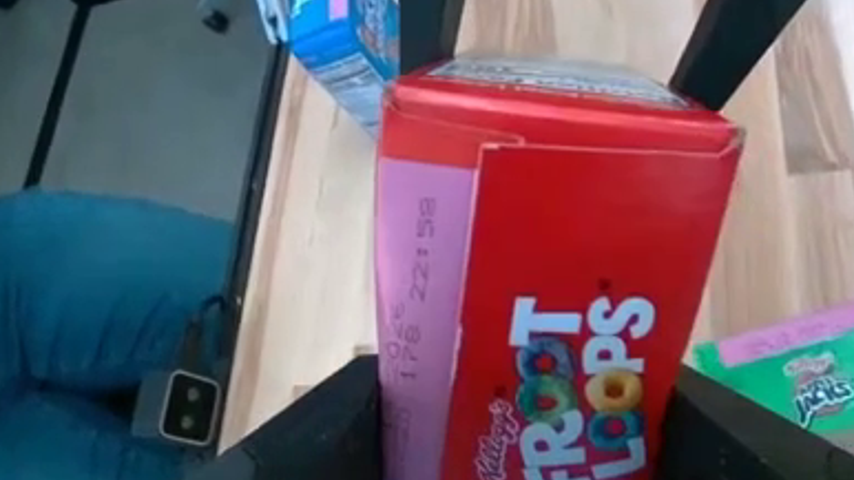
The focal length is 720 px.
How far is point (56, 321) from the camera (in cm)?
71.8
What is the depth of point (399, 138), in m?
0.081
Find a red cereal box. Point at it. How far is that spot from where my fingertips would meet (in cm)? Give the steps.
Where the fingertips would meet: at (514, 388), depth ≈ 10.9 cm
Red cereal box: at (556, 171), depth ≈ 7.8 cm
Forward = object depth − fingertip depth = 7.8 − 10.9 = -3.1 cm
Right of the fingertips ≈ 0.2 cm
Down from the fingertips ≈ -2.9 cm
Distance = √(forward² + right² + down²) = √((-3.1)² + 0.2² + (-2.9)²) = 4.2 cm
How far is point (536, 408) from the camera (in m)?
0.091
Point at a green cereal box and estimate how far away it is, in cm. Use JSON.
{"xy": [837, 368], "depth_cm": 24.4}
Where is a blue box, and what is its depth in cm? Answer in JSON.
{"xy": [344, 18], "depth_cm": 40.8}
